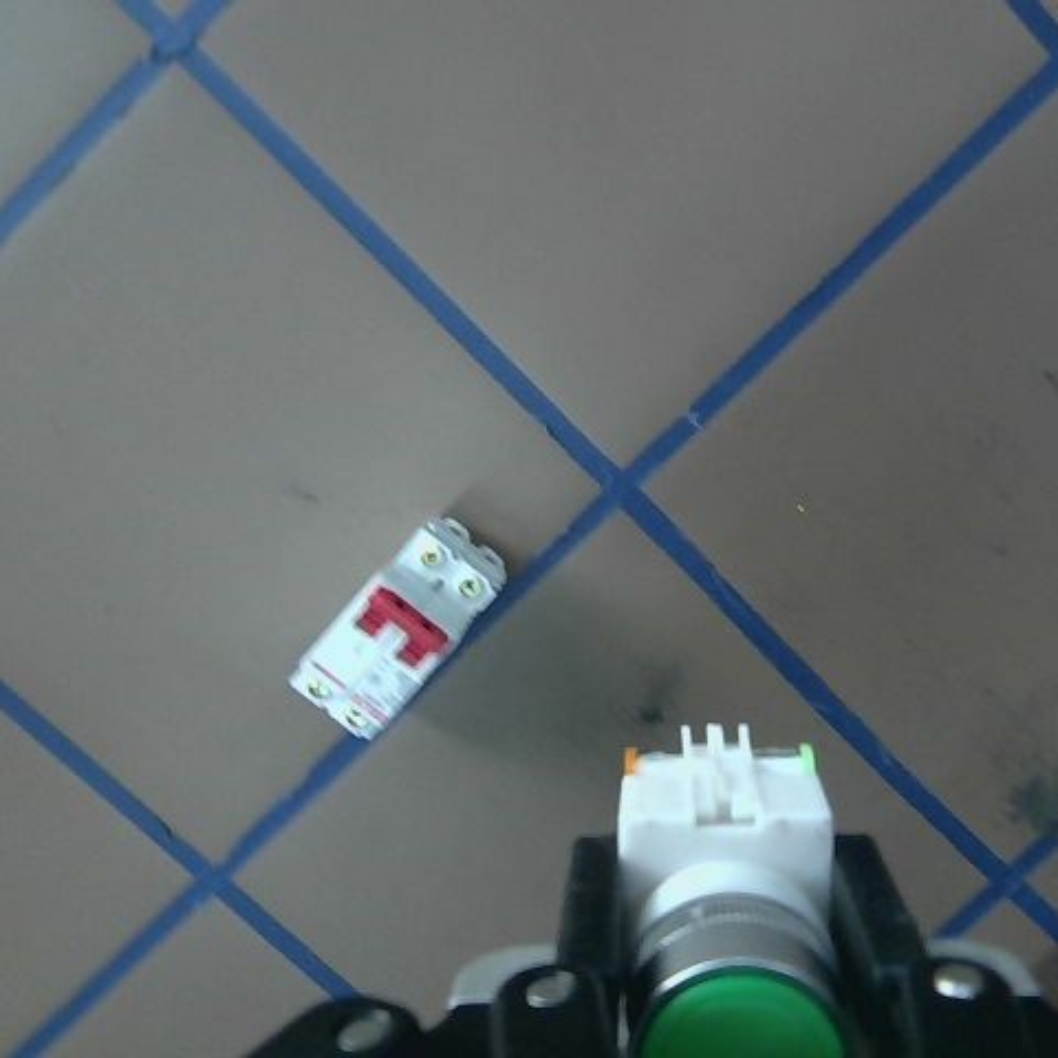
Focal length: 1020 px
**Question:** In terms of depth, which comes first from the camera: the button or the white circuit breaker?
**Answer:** The button

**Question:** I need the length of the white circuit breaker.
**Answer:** 8.5 centimetres

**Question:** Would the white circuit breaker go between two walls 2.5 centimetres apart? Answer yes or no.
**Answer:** No

